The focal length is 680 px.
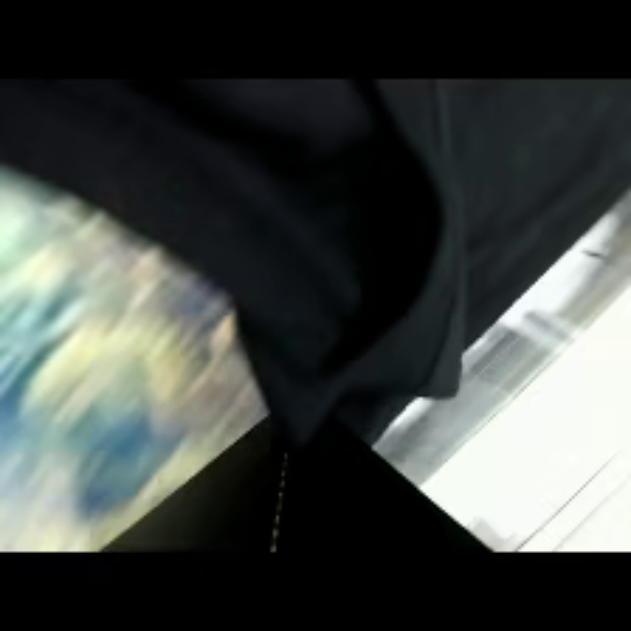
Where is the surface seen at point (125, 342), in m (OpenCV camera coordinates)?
(-0.037, 0.003, 0.150)

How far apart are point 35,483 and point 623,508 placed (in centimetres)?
25.9

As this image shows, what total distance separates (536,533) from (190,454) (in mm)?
180

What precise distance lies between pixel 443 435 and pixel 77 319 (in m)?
0.13

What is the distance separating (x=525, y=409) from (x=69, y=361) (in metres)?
0.16

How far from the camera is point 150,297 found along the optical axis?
14.8 cm

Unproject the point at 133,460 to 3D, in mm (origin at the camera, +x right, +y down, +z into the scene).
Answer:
(-39, 33, 166)

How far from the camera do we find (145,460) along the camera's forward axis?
0.17m

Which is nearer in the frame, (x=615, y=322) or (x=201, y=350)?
(x=201, y=350)

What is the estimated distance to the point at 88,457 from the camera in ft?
0.52

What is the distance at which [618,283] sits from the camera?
0.23 meters

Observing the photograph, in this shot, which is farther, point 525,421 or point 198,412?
point 525,421

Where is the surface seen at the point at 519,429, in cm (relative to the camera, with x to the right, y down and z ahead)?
(8.2, 3.7, 24.6)

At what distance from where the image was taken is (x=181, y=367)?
0.526 feet

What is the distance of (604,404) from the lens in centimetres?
26.5

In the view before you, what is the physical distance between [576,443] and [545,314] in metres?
0.07

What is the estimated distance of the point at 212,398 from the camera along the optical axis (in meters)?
0.17

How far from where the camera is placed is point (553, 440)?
10.22 inches

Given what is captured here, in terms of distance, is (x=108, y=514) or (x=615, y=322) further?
(x=615, y=322)

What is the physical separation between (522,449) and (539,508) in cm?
4.4

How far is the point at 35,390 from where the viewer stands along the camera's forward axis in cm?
14.5
